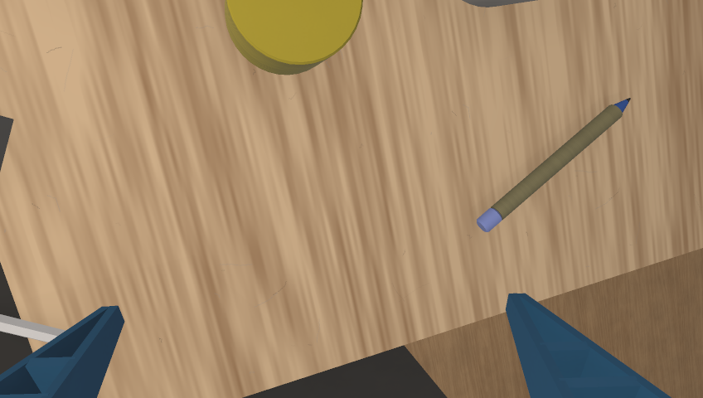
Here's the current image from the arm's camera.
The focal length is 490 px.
Operator: Does the pen located at <551, 166> lie left or right of the jaws?
Robot: Right.
Operator: closer to the fingers: the cylinder located at <291, 31> or point <594, 60>
Robot: The cylinder located at <291, 31>.
Operator: so is point <624, 186> left of the tool tip or what
Yes or no?
Robot: No.
Operator: Figure out the distance from the fingertips to point <111, 23>.
Robot: 17.8 centimeters.
Operator: Tell me the distance between the camera and the pen located at <551, 166>.
Robot: 27.3 centimeters.
